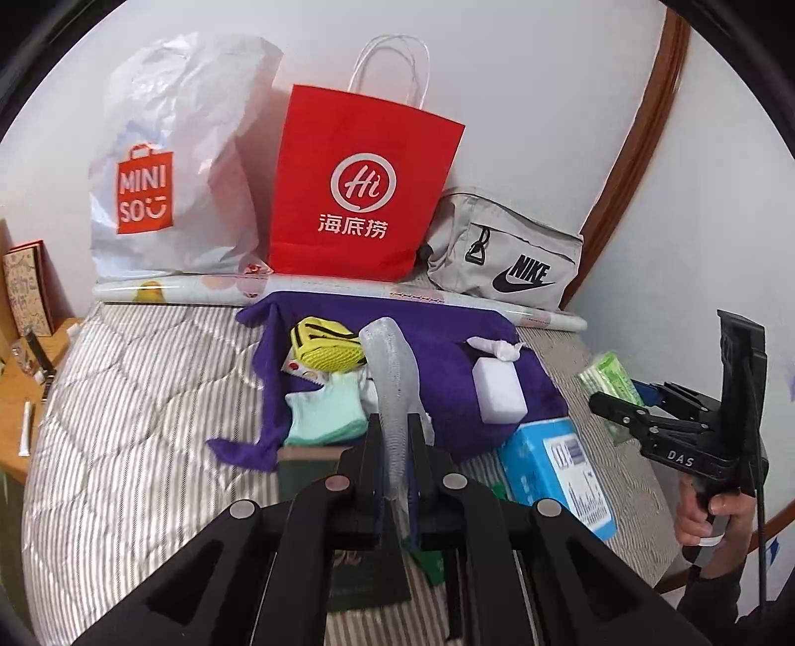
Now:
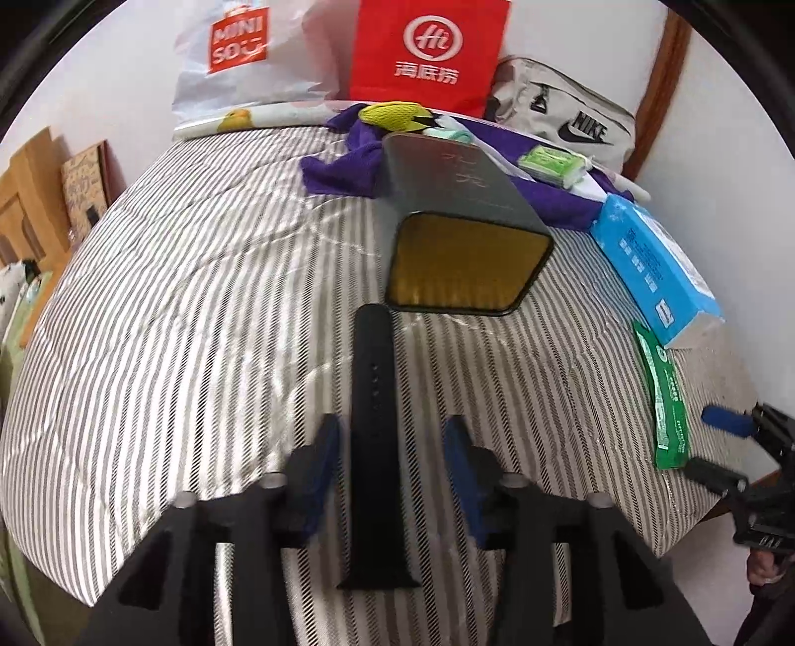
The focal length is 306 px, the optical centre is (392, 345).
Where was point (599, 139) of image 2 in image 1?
[539, 282]
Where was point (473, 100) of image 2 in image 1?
[402, 254]
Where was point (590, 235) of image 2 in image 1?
[497, 452]
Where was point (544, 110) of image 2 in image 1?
[481, 260]
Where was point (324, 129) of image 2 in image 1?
[237, 317]
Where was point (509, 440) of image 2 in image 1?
out of view
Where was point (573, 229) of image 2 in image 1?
[478, 455]
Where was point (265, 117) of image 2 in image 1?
[177, 295]
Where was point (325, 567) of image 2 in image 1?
out of view
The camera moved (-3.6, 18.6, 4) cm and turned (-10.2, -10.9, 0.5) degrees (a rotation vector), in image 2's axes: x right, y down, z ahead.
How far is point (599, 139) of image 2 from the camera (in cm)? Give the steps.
Match in image 1: (539, 282)
Lens distortion: too large to triangulate
Depth ≈ 37.2 cm
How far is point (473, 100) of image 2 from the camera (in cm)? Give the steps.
Match in image 1: (402, 254)
Lens distortion: too large to triangulate
Depth ≈ 36.8 cm
